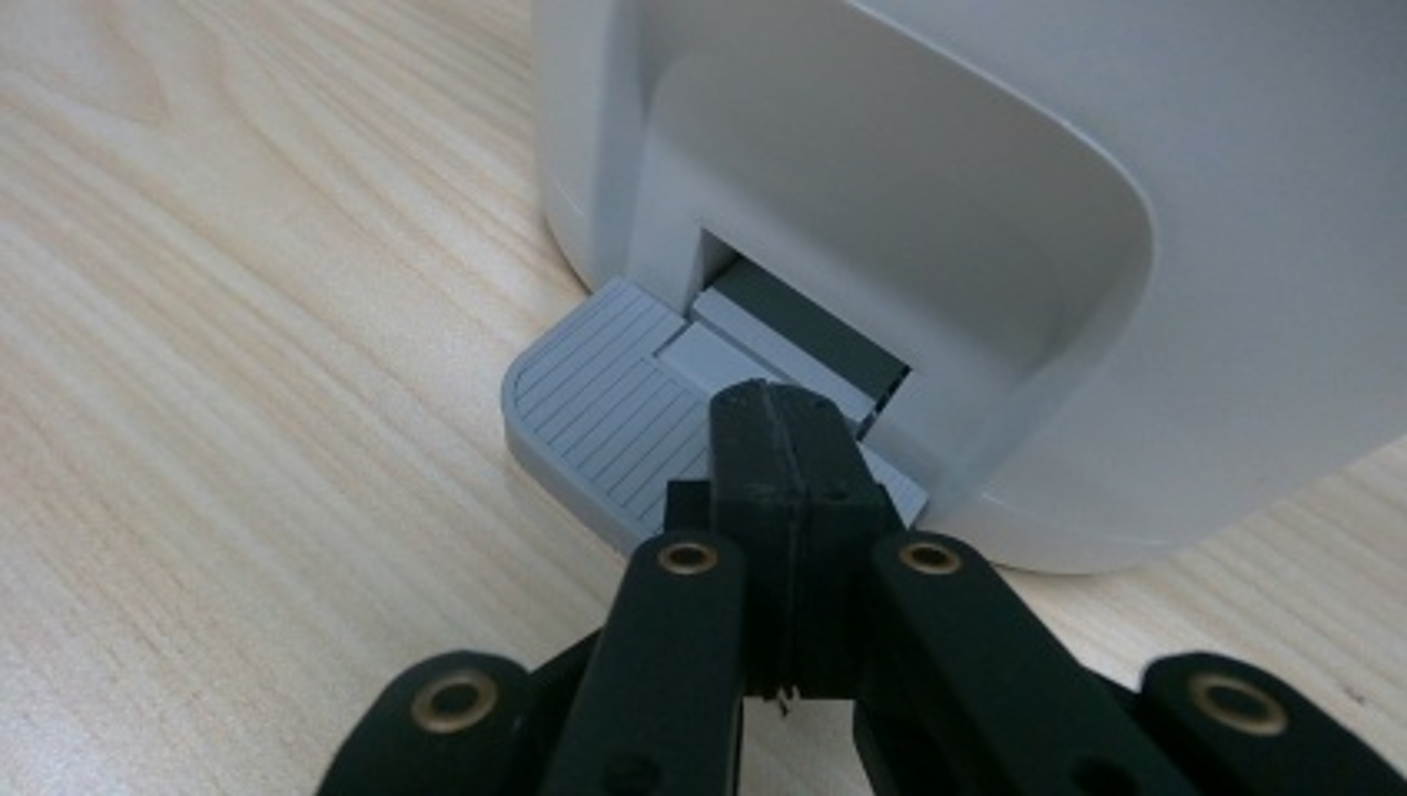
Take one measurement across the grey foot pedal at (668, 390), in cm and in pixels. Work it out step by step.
True size ≈ 5.0 cm
Edges: (526, 465), (779, 333)
Apparent size = √((779 - 526)² + (465 - 333)²) = 285 px
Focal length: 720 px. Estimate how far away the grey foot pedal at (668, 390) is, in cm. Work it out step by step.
Depth = focal length · true size / apparent size = 720 · 5.0 / 285 = 12.6 cm
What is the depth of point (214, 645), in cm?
9.6
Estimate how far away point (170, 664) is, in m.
0.09
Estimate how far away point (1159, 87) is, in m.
0.06
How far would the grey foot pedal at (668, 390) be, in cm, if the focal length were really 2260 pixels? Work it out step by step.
Depth = focal length · true size / apparent size = 2260 · 5.0 / 285 = 39.6 cm
